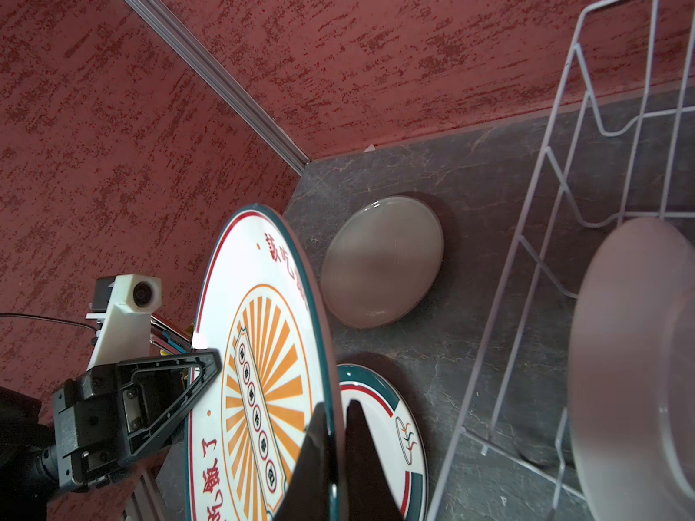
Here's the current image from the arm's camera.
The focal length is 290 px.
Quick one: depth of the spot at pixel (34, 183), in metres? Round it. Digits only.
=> 0.43
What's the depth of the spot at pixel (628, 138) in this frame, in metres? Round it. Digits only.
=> 0.33
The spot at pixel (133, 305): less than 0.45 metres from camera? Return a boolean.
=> True
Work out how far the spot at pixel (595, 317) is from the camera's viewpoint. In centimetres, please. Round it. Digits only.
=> 15
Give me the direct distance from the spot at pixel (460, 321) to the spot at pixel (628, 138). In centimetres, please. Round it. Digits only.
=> 26
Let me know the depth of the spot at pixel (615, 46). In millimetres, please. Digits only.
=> 337
